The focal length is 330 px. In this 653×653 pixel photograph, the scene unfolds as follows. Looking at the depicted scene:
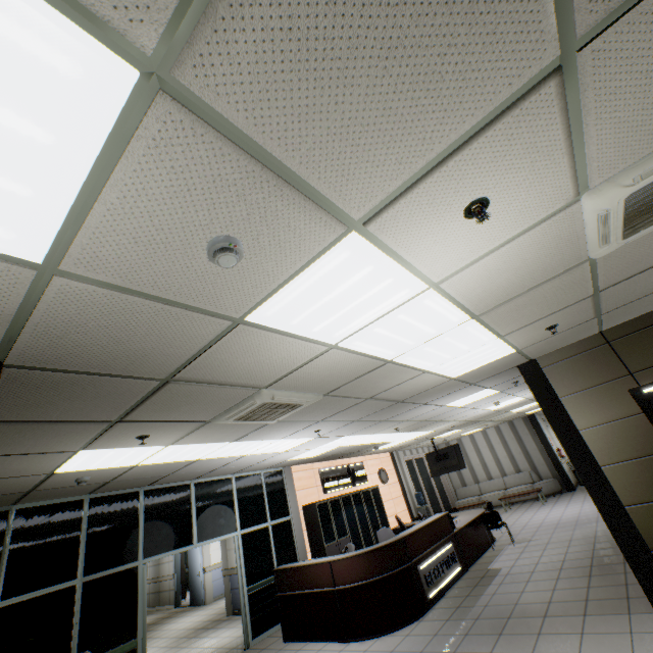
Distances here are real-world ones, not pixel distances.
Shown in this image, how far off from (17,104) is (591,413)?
20.8ft

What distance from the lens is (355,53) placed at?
1.02 m

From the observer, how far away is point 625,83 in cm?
134

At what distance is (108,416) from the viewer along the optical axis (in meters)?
3.02

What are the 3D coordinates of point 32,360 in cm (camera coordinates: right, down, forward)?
(-178, 21, 198)

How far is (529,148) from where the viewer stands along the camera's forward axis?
151 cm

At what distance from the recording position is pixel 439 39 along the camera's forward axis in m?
1.04

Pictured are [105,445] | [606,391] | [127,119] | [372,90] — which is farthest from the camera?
[606,391]

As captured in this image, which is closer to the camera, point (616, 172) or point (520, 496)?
point (616, 172)

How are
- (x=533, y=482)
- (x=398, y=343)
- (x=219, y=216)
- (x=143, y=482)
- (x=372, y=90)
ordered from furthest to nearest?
(x=533, y=482) > (x=143, y=482) > (x=398, y=343) > (x=219, y=216) > (x=372, y=90)

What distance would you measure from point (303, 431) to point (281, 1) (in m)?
5.58

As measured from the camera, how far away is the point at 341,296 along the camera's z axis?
222 centimetres

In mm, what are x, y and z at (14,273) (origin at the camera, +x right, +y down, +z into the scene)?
(-1344, -227, 1408)

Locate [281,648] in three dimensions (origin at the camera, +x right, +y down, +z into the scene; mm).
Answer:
(-849, 6020, 6105)

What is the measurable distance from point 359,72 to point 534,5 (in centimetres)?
57

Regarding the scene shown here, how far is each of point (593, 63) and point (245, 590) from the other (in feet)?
30.5

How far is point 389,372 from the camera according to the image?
401cm

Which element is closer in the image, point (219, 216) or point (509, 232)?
point (219, 216)

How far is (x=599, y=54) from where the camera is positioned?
121 centimetres

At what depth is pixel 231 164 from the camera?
1.23 metres

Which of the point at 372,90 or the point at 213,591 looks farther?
the point at 213,591

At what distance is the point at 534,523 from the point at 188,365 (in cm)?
1201

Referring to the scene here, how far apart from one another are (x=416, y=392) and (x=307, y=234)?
14.0ft
